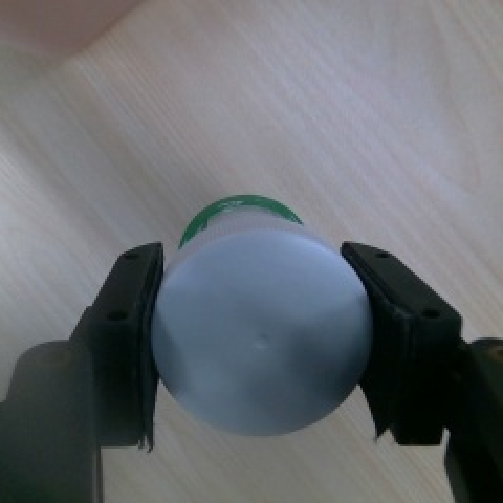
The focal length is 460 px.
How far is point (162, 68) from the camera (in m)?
0.18
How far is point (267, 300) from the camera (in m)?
0.08
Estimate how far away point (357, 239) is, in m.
0.20
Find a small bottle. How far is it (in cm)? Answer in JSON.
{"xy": [263, 336], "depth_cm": 8.1}
